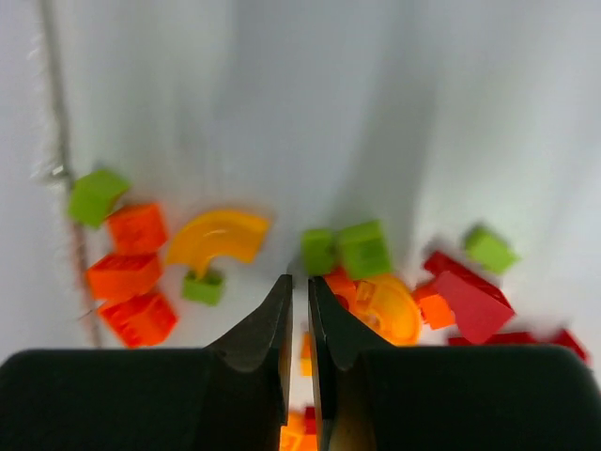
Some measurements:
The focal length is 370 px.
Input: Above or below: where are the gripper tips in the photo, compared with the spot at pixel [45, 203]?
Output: Below
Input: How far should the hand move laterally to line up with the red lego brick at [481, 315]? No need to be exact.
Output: Right by 7 cm
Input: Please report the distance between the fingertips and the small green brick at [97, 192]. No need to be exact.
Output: 8 cm
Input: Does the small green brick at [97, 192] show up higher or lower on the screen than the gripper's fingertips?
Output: Higher
